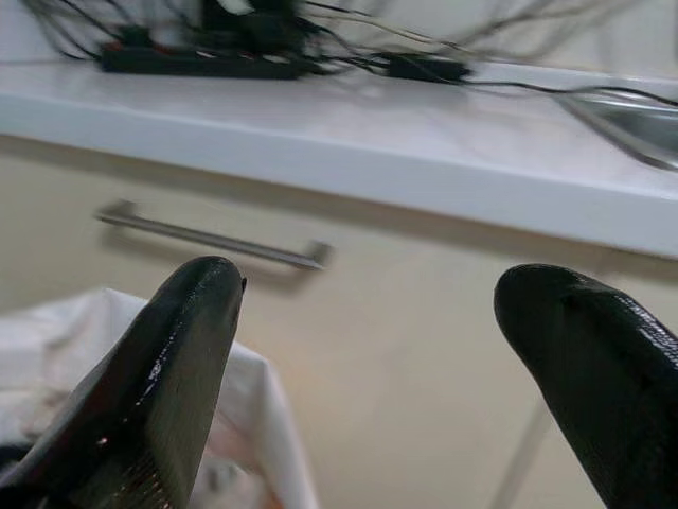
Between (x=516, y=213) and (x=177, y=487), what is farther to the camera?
(x=516, y=213)

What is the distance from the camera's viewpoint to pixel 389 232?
32.1 cm

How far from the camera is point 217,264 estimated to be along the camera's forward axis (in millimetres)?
94

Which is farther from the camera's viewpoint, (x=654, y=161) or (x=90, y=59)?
(x=90, y=59)

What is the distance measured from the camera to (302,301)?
37.2 centimetres

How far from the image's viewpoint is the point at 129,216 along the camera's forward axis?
399 millimetres

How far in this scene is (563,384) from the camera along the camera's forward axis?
8.0 centimetres

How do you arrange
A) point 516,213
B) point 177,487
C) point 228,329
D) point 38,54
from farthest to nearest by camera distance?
point 38,54 → point 516,213 → point 228,329 → point 177,487

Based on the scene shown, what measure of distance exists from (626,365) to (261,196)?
0.996 ft

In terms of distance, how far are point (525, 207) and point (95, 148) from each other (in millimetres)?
358

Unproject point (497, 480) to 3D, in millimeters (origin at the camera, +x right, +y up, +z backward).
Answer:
(143, -210, -386)

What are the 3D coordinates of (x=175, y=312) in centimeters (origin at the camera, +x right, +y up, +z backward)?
(-2.8, -1.1, -7.2)

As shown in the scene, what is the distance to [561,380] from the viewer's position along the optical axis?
8.1 cm

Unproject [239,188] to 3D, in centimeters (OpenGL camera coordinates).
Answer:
(-8.0, 4.9, -34.6)

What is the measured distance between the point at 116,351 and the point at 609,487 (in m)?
0.081

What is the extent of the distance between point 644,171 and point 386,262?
18.5 centimetres

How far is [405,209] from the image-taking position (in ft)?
1.015

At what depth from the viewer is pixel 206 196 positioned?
0.361 meters

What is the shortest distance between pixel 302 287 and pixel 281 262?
29 millimetres

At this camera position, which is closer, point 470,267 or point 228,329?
point 228,329

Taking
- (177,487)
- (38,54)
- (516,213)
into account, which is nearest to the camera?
(177,487)

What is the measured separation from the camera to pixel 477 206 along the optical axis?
0.949 ft
